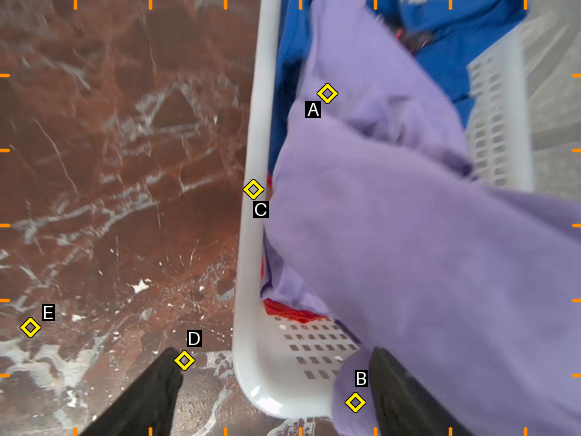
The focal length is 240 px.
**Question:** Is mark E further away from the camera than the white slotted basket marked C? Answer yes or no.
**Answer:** yes

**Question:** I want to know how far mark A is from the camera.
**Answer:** 0.175 meters

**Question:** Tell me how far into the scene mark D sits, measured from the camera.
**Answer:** 0.212 meters

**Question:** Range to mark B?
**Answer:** 0.137 meters

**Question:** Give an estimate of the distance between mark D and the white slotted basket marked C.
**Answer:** 0.168 meters

